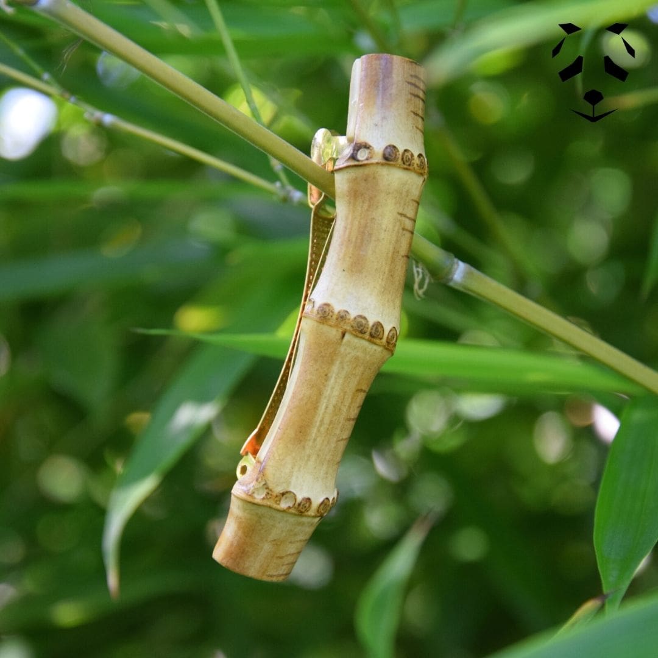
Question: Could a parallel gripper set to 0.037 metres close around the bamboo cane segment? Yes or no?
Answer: Yes

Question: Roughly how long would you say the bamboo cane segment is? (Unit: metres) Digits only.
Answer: 0.087

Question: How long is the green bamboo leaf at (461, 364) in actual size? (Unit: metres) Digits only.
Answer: 0.106

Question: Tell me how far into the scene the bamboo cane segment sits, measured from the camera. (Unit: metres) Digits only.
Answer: 0.209

